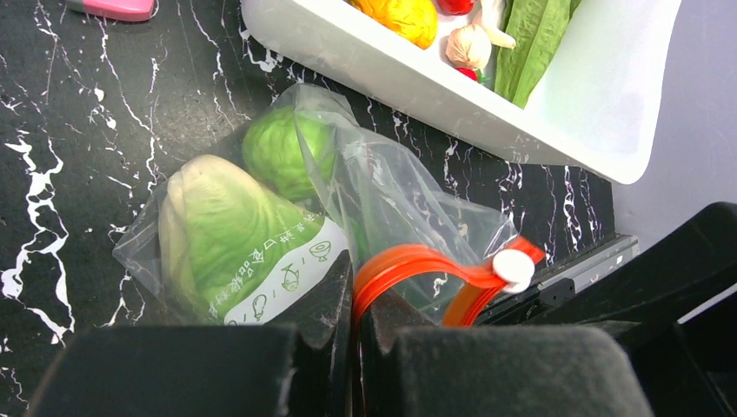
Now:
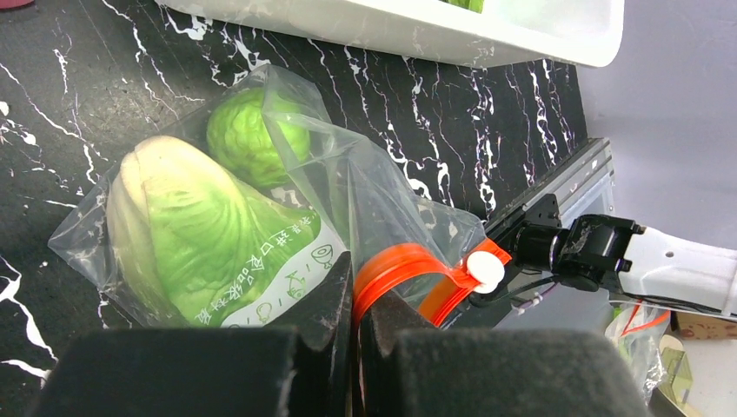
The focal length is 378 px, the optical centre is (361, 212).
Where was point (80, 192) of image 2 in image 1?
[136, 175]
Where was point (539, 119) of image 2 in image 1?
[566, 203]
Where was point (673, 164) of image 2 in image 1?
hidden
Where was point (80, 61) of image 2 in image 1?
[169, 70]
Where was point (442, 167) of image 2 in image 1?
[463, 227]
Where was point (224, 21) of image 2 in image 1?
[293, 60]
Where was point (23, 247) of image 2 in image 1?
[77, 211]
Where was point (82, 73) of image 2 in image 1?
[168, 80]
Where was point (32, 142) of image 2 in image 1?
[112, 126]
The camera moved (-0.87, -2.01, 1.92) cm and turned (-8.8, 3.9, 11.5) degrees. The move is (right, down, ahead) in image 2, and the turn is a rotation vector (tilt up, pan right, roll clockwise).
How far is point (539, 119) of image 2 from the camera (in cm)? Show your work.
In image 1: (566, 203)
Lens distortion: small
Corrected for the turn = (566, 203) rotated by (8.8, -3.9, -11.5) degrees = (527, 108)
Shift in x = 527 − 539 = -12 px
Pixels from centre = 527 − 361 = 166 px
Depth = (focal length × move right − pixels from centre × move ahead) ÷ shift = (378 × (-0.87) − 166 × 1.92) ÷ (-12) = (-328.86 − 318.72) ÷ (-12) = -647.58 ÷ (-12) = 54.0 cm
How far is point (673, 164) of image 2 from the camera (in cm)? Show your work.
In image 1: hidden, so can't triangulate
Estimated depth ≈ 59.4 cm
